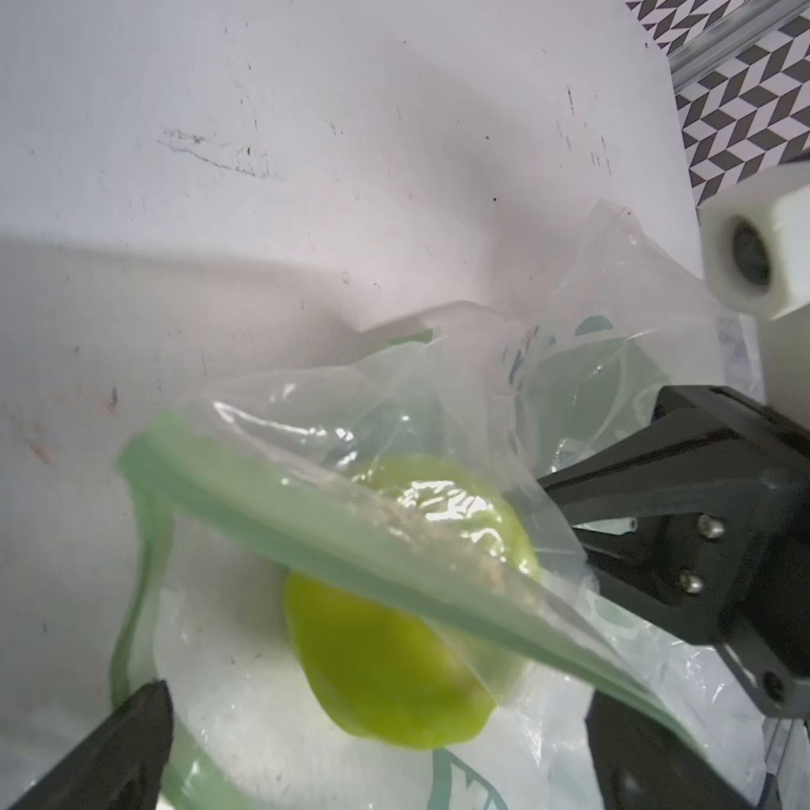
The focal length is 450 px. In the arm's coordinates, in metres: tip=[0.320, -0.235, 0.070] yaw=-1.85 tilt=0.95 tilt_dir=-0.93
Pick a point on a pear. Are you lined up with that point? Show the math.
Pear: pixel (377, 666)
Spot straight below the gripper: (231, 639)
Error right in the image ≈ 0.022 m
Error up in the image ≈ -0.003 m
Image right, in the arm's axes = (cos(yaw), sin(yaw)) = (cos(-1.85), sin(-1.85)) = (-0.276, -0.961)
Image up, in the arm's axes = (-sin(yaw), cos(yaw)) = (0.961, -0.276)
Move = error right · image right + error up · image up = 0.022 · (-0.276, -0.961) + (-0.003) · (0.961, -0.276) = (-0.009, -0.020) m
New position = tip + move = (0.320, -0.235) + (-0.009, -0.020) = (0.311, -0.255) m
Distance to move = √((-0.009)² + (-0.020)²) = 0.022 m
Lined up (within 0.02 m)? 0.022 ≥ 0.02, so no
